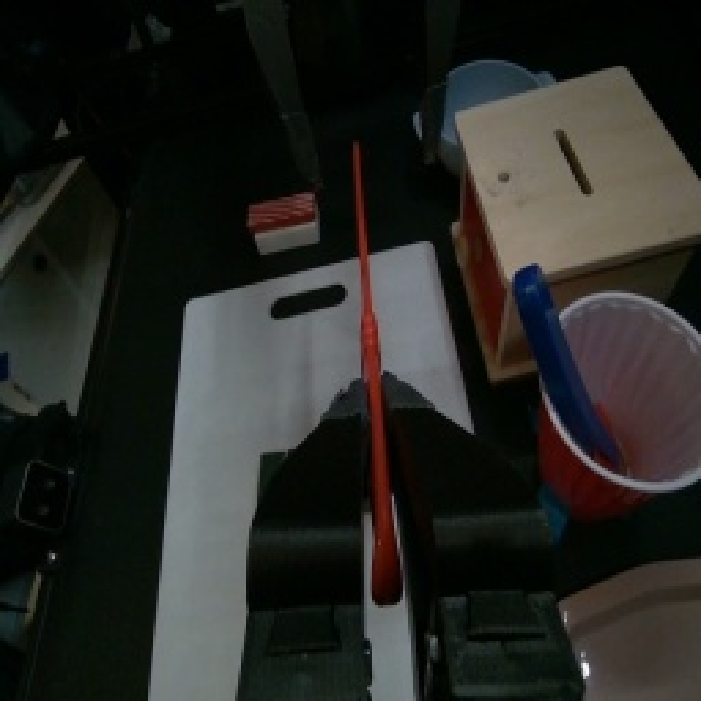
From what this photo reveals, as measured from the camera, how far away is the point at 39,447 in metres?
0.389

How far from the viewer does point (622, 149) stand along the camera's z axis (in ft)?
1.051

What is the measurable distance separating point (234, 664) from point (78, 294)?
1.030 meters

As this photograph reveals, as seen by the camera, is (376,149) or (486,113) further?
(376,149)

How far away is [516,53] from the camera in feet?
1.856

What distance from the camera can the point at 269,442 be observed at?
38.3cm

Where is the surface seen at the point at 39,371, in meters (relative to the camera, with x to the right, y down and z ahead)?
(-0.749, 0.035, 1.012)

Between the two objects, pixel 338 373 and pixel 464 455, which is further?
pixel 338 373

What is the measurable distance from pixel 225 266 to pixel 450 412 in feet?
0.903

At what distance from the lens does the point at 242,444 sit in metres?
0.386

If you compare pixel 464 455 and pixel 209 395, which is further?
pixel 209 395

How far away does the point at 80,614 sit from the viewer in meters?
0.345

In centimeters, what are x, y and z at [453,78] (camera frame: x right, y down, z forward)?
(11.4, -23.4, 48.6)

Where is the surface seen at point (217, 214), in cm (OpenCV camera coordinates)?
(-16.5, -12.4, 51.8)

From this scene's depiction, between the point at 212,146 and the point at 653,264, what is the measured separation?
51.5cm

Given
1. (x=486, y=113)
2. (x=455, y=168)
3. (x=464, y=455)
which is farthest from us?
(x=455, y=168)

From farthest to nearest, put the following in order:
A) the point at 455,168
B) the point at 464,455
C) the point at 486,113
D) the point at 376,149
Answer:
the point at 376,149, the point at 455,168, the point at 486,113, the point at 464,455

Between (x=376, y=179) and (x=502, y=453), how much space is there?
280 mm

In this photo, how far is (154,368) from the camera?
1.432 feet

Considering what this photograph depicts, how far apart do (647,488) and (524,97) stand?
253mm

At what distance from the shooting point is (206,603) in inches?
13.12

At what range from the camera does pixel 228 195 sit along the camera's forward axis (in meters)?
0.529

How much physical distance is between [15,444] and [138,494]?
0.137 metres
